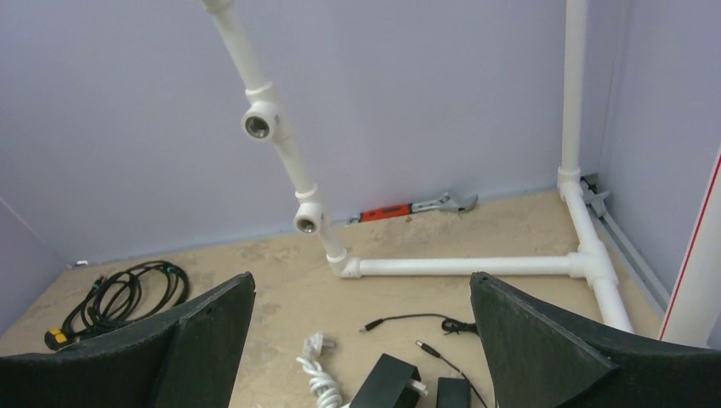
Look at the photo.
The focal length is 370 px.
Query: Does the black plug adapter at (387, 378) lie closer than 37 centimetres to the tips of the claw?
A: Yes
B: No
Result: A
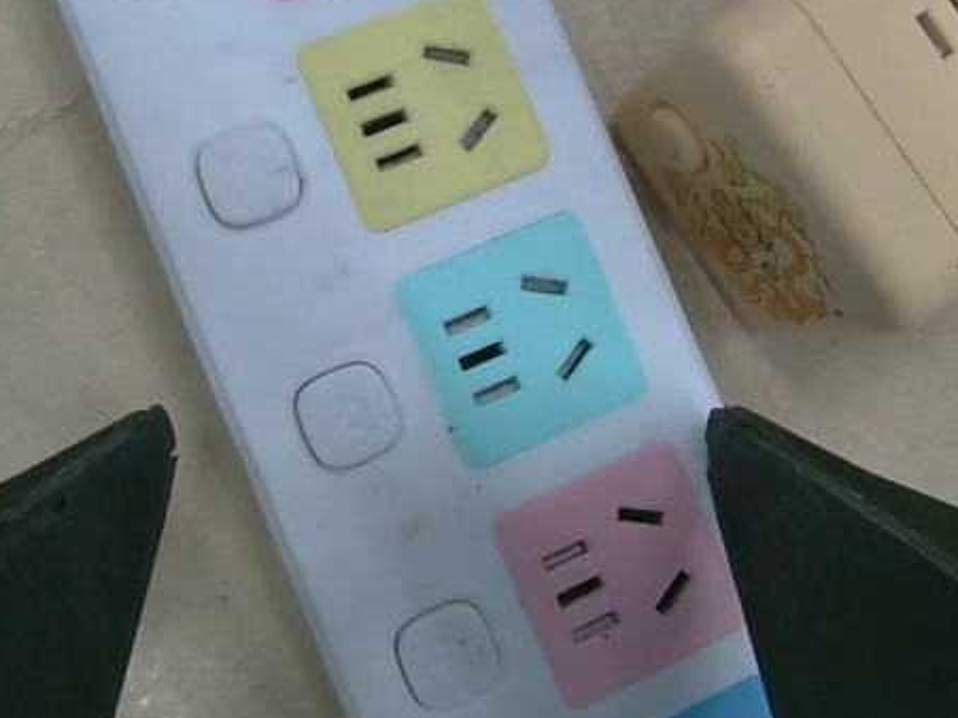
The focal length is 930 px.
Query: Does the power strip lie closer than 7 centimetres to the tips of the claw?
A: No
B: Yes
Result: B
